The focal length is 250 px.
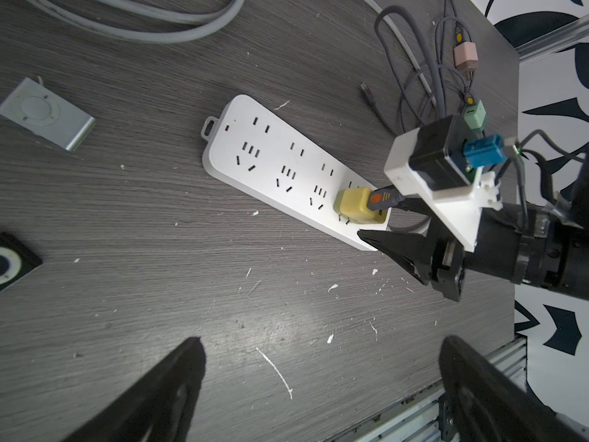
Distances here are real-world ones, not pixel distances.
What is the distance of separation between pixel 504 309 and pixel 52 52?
2.753 ft

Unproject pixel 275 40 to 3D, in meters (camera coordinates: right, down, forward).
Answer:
(-0.019, -0.184, 0.266)

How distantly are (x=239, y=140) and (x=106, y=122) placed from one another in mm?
98

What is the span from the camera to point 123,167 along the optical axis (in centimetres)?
20.8

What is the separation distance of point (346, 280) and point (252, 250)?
0.441 feet

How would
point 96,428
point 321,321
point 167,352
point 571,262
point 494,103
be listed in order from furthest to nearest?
point 494,103
point 321,321
point 167,352
point 571,262
point 96,428

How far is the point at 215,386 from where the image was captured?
247 millimetres

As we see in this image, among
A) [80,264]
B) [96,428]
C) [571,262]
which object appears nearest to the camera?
[96,428]

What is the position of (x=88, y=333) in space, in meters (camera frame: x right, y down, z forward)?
(-0.152, 0.079, 0.203)

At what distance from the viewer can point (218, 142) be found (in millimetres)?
215

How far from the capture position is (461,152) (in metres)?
0.137

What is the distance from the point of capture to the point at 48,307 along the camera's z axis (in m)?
0.192

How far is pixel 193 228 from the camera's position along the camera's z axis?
23.4 cm

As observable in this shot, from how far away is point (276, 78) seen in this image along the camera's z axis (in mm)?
268

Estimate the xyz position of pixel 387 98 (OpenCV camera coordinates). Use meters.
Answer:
(0.139, -0.171, 0.351)

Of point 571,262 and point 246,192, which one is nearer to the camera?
point 571,262

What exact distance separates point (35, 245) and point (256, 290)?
0.166 meters

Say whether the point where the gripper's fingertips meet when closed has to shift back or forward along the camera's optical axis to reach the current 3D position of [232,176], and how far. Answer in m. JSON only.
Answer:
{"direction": "forward", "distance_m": 0.123}

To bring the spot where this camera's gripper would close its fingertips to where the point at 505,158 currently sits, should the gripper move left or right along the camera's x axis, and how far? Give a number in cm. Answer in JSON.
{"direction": "right", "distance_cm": 11.7}

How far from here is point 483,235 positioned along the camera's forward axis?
0.582 feet

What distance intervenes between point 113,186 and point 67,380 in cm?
13.5

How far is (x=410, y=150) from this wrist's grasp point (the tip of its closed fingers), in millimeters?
119

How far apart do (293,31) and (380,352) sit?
41.1cm

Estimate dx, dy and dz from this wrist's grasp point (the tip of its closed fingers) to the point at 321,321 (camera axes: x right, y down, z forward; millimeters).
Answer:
(26, 67, 208)

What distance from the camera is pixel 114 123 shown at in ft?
0.671

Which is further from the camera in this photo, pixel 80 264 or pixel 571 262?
pixel 80 264

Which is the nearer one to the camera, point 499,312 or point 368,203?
point 368,203
